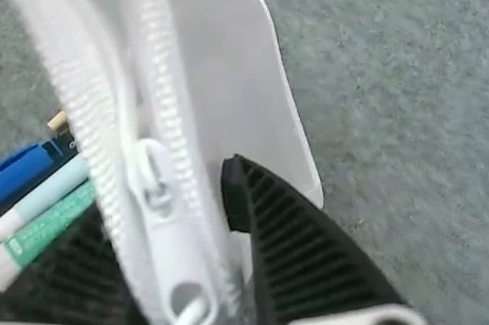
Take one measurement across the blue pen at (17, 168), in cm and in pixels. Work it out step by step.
Physical span ~ 1.8 cm
Edge pixels: (9, 158), (32, 187)
Span in pixels = sqrt((32 - 9)**2 + (187 - 158)**2) = 37 px
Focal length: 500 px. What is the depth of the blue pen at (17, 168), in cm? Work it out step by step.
Distance from the camera = focal length * physical span / span in pixels = 500 * 1.8 / 37 = 24.3 cm
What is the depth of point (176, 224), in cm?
9.7
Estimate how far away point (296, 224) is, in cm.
10.3
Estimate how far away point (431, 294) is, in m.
0.271
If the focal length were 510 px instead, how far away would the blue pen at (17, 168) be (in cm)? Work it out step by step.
Distance from the camera = focal length * physical span / span in pixels = 510 * 1.8 / 37 = 24.8 cm
